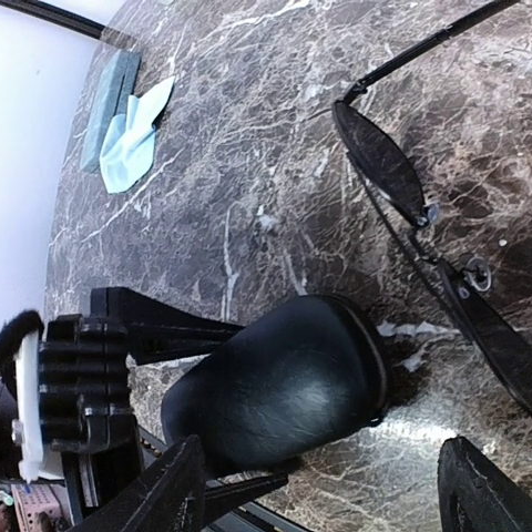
> left/right + up/down from the gripper's centerline to the light blue cloth @ (129,143)
A rough figure will do. Answer in a sentence.
For the TCP to aim directly at the light blue cloth @ (129,143), the required in-plane correction is 200 millimeters left and 53 millimeters up.
> How far in front of the end effector tip, along its axis, is the light blue cloth @ (129,143)? A rough figure will do. Answer in a sentence.
The light blue cloth @ (129,143) lies ahead of the gripper tips, along the gripper axis, by 305 millimeters.
